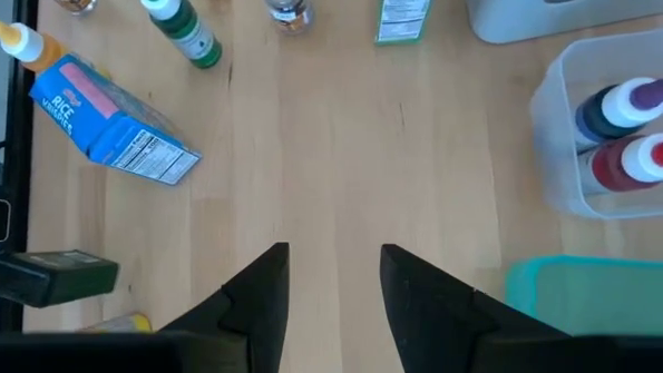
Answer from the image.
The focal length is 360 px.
distance left right from fingers to the red-capped bottle located at 620,166, in inches? A rough figure will do. -> 7 inches right
remaining gripper advance to the red-capped bottle located at 620,166, in inches? A rough figure will do. -> Approx. 5 inches
